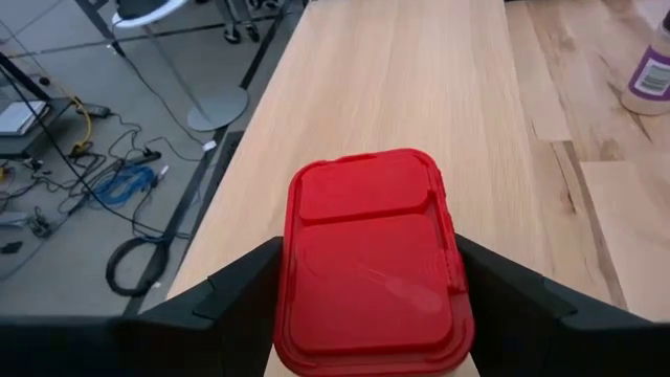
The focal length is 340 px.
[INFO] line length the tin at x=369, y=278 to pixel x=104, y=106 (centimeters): 304.3
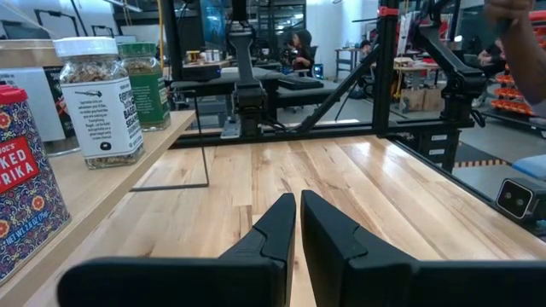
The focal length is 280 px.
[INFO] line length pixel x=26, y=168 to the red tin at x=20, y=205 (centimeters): 1.9
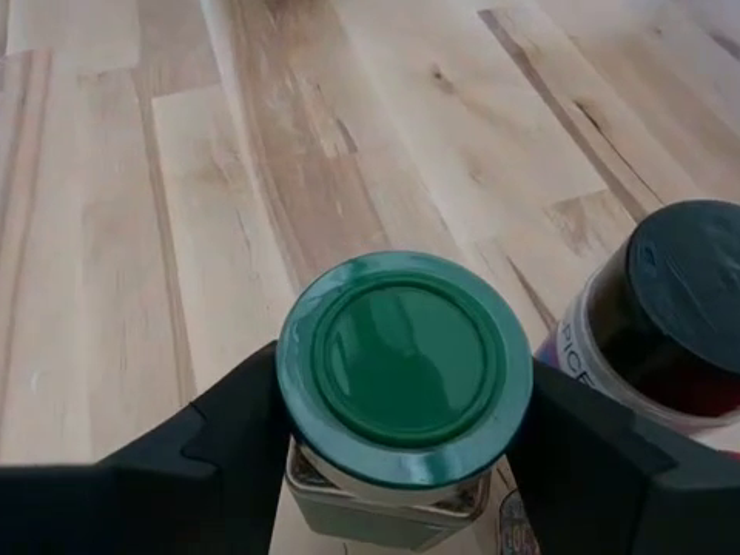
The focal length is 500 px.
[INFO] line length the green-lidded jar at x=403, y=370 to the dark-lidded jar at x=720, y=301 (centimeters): 6.9
